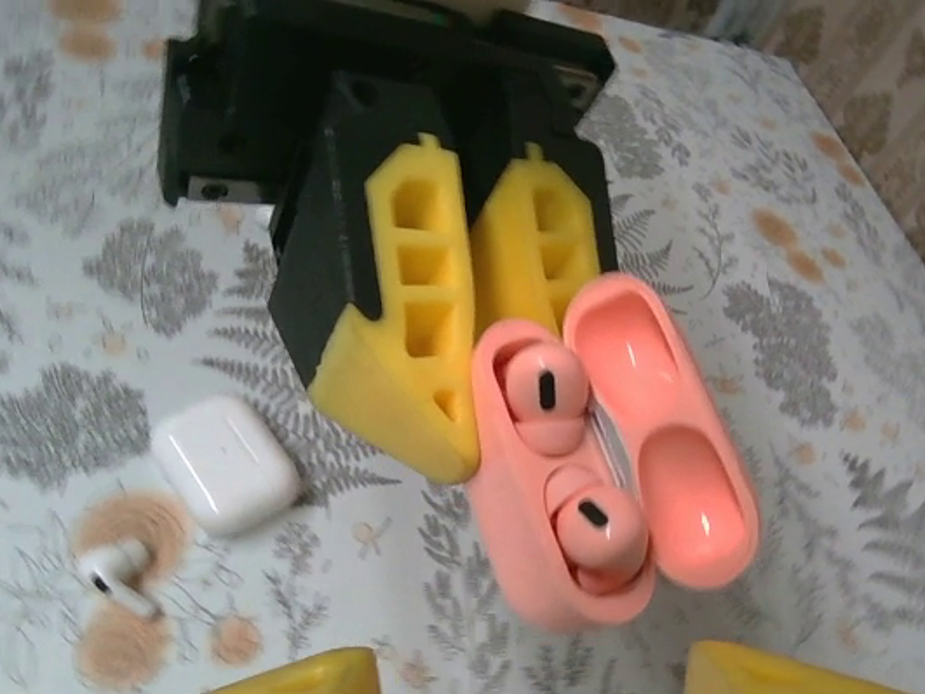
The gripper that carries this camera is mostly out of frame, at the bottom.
Sideways move to line up with the white charging case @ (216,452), please.

left: 0.125 metres

how much to nudge the hand left or right for the white earbud

left: 0.152 metres

What is the forward (approach-axis) distance from the jaw tips to the white charging case?

0.175 metres

